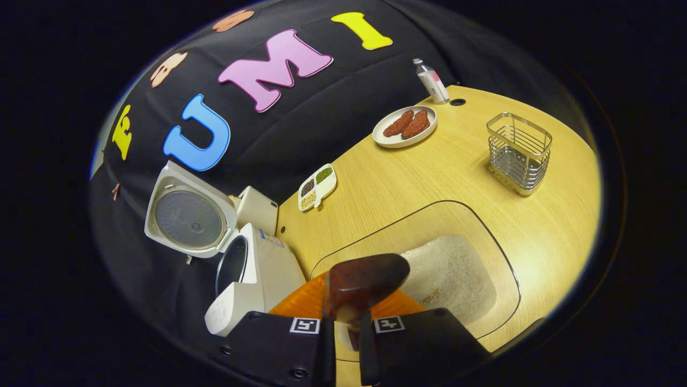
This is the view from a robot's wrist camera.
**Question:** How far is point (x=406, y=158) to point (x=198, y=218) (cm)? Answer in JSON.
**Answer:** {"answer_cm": 53.2}

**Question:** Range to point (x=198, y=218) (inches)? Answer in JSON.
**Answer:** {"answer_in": 11.7}

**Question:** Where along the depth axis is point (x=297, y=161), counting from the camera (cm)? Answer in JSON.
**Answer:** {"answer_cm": 66.3}

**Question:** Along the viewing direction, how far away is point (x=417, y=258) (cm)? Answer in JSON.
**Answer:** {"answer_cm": 20.8}

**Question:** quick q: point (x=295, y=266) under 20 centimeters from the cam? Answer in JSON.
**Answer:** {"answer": false}

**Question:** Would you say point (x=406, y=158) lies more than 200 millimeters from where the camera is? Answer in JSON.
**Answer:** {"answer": true}

